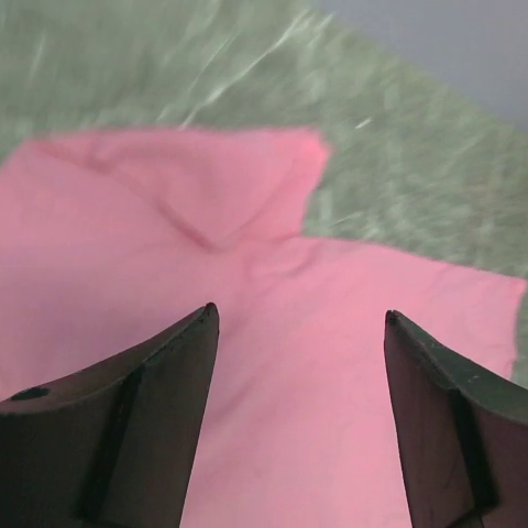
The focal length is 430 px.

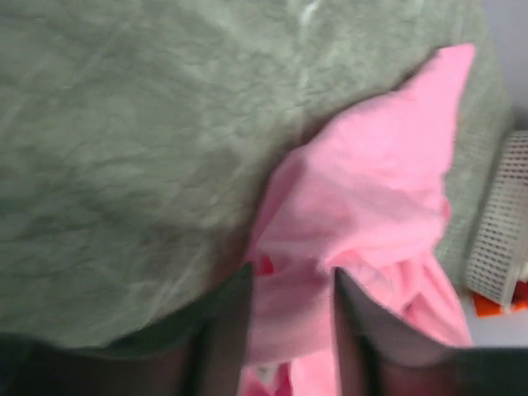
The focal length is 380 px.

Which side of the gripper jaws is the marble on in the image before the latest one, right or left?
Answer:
right
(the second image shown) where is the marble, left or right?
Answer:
left
